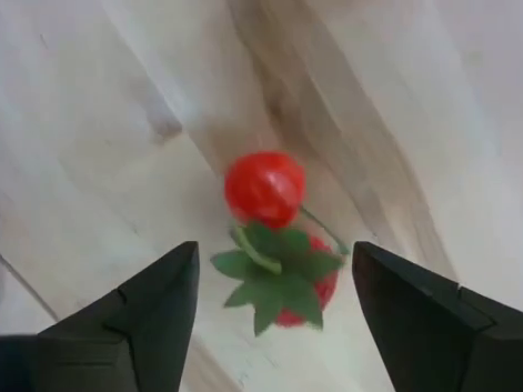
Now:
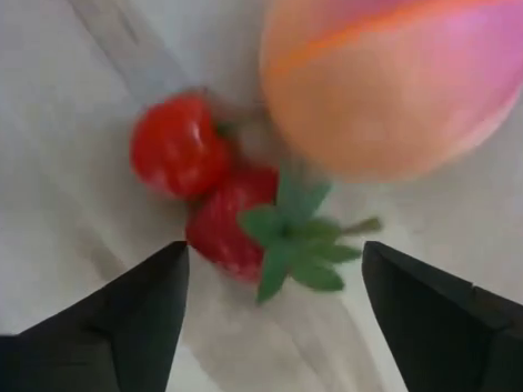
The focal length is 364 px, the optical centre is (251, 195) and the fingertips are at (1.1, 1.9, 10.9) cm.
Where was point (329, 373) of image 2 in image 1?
[387, 234]
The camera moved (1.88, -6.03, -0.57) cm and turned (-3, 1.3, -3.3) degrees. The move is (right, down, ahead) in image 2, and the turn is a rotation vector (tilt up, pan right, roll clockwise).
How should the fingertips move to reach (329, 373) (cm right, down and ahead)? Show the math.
Match in image 1: (387, 234)
Lens distortion: small
Corrected for the turn = (387, 234) rotated by (3, -1.3, 3.3) degrees = (375, 222)
Disparity in y = 222 − 373 = -151 px
Pixels from centre = 222 − 195 = 27 px
Depth = (focal length × move down − pixels from centre × move ahead) ÷ disparity = (364 × (-6.03) − 27 × (-0.57)) ÷ (-151) = (-2194.92 − (-15.39)) ÷ (-151) = -2179.53 ÷ (-151) = 14.4 cm
Right of the camera = (x − centre x) × depth ÷ focal length = (329 − 251) × 14.4 ÷ 364 = 3.1 cm
Down from the camera = (y − centre y) × depth ÷ focal length = (373 − 195) × 14.4 ÷ 364 = 7.0 cm
Offset = (right, down, depth) − fingertips = (3.1, 7.0, 14.4) − (1.1, 1.9, 10.9) = (2.0, 5.1, 3.5) cm
If I closed now, would that point be between the fingertips? no
